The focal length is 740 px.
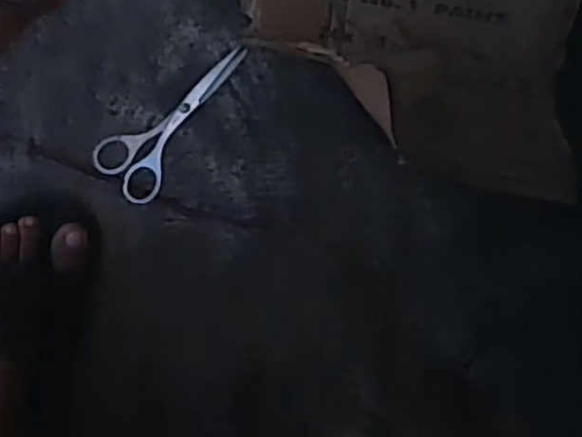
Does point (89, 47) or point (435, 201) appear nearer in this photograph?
point (89, 47)

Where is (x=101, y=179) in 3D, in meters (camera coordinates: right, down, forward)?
(-0.155, -0.032, 0.596)

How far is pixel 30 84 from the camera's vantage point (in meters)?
0.571

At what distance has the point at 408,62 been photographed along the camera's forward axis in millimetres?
625

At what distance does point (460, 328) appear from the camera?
66.4cm

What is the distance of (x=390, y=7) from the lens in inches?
24.02

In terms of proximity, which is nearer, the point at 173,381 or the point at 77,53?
the point at 77,53

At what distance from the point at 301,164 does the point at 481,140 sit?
0.155m

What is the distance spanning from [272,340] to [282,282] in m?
0.049

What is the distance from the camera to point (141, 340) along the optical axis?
627mm

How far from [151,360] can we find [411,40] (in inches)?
13.67

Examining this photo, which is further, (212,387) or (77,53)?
(212,387)

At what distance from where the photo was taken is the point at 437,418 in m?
0.678

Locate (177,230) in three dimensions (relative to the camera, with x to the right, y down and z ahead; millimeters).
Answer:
(-94, 10, 614)

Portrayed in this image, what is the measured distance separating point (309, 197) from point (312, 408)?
0.175 meters

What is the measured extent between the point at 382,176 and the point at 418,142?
4.3 cm

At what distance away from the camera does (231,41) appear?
59.0 centimetres

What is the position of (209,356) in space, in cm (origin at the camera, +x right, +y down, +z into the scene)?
(-6.9, 11.6, 63.4)

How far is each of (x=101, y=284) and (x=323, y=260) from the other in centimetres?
18.6

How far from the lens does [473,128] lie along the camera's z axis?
2.081 feet

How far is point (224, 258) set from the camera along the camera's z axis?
62.2cm
